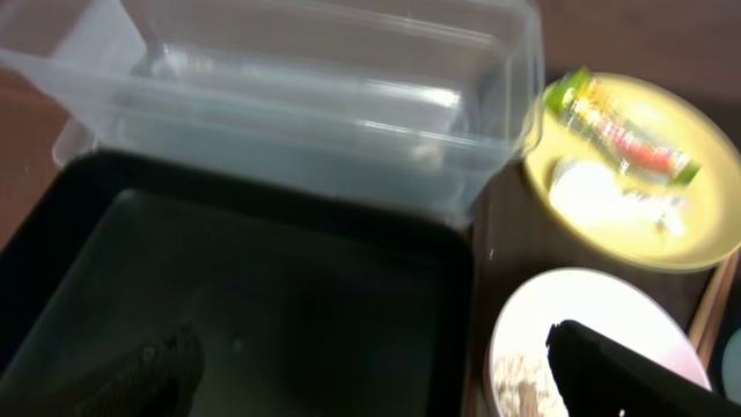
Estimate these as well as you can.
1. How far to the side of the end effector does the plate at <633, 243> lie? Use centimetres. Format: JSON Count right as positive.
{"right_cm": 20.1}
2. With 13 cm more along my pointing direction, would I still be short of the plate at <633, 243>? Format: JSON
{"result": true}
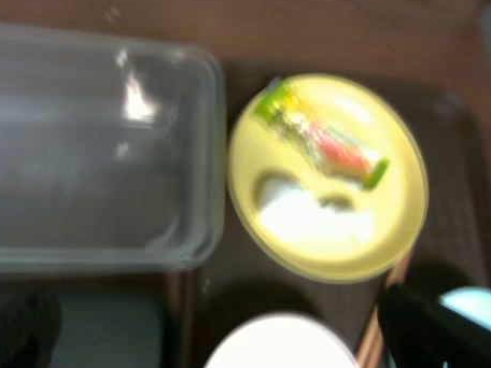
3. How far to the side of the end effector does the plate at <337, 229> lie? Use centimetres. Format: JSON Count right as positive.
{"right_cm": 10.8}
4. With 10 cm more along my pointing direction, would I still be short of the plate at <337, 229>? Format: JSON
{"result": true}
